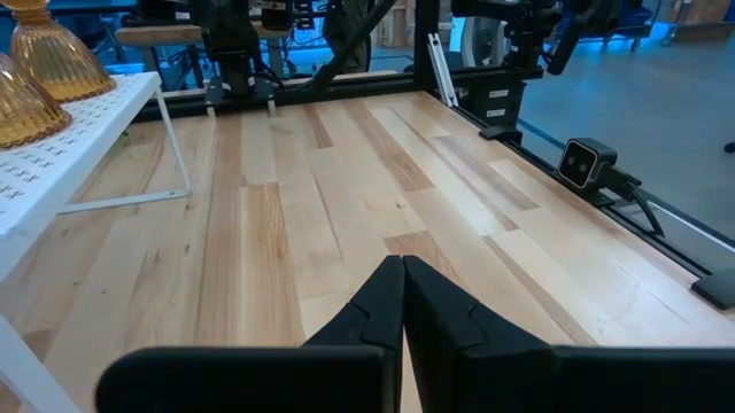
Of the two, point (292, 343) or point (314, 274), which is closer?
point (292, 343)

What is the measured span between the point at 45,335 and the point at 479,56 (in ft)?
8.043

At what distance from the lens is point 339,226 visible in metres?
0.411

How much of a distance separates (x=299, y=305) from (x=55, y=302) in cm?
21.8

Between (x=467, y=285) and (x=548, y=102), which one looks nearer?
(x=467, y=285)

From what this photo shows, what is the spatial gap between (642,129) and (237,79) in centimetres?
319.8

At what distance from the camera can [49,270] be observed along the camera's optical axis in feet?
1.188

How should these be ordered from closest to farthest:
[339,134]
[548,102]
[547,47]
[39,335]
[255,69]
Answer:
[39,335] → [339,134] → [255,69] → [547,47] → [548,102]

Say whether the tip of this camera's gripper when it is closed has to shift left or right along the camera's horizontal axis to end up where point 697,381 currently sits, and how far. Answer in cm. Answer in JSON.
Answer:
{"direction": "right", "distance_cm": 2.2}

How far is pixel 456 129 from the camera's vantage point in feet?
2.109

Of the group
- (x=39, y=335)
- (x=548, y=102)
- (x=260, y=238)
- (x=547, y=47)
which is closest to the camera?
(x=39, y=335)

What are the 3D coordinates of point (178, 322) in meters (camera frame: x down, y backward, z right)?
(0.092, -0.304, -0.157)

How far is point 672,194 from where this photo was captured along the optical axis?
2.071 meters

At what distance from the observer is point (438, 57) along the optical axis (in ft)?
2.530

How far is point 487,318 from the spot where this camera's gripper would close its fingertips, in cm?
4.3

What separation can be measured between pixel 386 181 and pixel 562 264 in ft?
0.758

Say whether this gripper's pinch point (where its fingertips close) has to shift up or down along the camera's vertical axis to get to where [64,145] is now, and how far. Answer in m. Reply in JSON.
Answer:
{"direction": "up", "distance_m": 0.060}

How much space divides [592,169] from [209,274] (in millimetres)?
423

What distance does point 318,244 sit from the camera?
1.263 feet

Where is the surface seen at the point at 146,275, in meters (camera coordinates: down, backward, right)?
(0.062, -0.351, -0.213)

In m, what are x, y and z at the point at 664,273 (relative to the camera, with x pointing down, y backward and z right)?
(0.057, -0.335, 0.268)

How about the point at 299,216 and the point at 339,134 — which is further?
the point at 339,134

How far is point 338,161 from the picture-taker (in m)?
0.549

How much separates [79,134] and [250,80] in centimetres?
54.8

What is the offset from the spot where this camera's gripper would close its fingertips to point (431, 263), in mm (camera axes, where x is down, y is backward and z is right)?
(31, -247, 49)

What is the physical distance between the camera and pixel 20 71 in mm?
240

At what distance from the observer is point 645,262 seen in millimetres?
350
